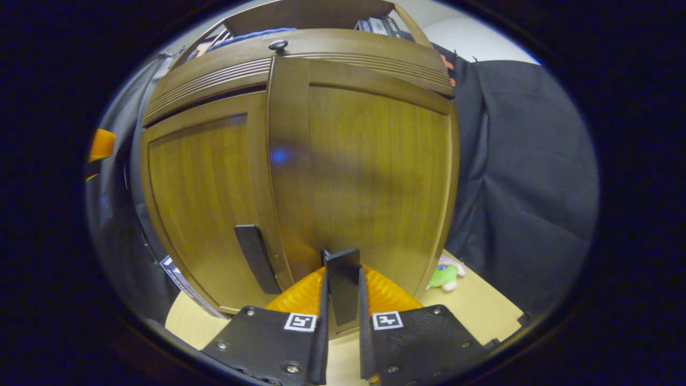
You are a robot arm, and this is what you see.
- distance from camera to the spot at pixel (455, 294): 405 mm.
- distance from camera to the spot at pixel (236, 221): 199 mm.
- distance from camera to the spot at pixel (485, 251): 766 mm.
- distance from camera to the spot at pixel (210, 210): 186 mm.
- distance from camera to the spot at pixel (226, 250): 211 mm.
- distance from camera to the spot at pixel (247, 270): 230 mm.
